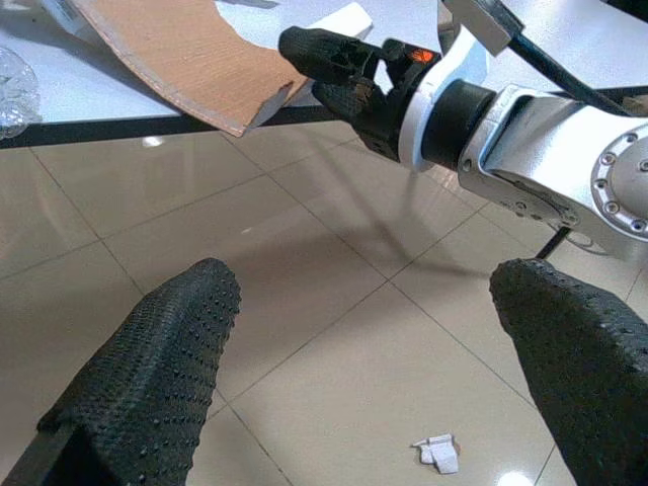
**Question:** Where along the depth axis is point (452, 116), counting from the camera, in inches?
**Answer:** about 8.1 inches

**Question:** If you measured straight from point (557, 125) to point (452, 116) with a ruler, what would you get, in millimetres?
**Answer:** about 48 millimetres

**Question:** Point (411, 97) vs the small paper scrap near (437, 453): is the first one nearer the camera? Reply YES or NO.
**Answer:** YES

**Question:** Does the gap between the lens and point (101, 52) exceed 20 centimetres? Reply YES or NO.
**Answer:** YES

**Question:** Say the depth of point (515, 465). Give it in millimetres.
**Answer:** about 815 millimetres

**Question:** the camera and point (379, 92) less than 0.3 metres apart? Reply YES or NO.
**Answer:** YES

